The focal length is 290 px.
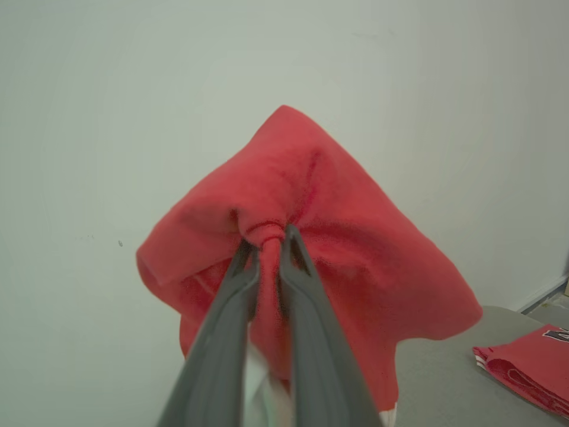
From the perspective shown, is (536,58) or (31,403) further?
(536,58)

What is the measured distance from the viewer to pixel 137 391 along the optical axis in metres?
0.409

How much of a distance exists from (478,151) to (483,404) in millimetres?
563

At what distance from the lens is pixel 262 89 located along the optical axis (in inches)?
17.02

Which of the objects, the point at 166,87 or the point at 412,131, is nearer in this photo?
the point at 166,87

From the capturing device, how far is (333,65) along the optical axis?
1.589 ft

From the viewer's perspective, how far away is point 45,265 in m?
0.327

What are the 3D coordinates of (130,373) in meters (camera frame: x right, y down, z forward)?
(-0.226, 0.236, 0.399)

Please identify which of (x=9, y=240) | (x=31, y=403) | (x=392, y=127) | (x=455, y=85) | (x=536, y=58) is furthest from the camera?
(x=536, y=58)

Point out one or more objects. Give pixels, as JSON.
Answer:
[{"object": "red garment", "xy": [324, 202]}]

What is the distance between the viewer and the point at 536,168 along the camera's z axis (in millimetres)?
883

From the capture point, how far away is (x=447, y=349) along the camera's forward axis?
0.496m

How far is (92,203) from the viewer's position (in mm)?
344

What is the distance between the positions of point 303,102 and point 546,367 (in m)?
0.527

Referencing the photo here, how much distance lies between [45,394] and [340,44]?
0.673 meters

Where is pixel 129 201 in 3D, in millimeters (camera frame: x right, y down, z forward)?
(-200, -15, 365)

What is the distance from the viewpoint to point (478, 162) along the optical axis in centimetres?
72.9

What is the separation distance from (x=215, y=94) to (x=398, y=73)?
0.354 m
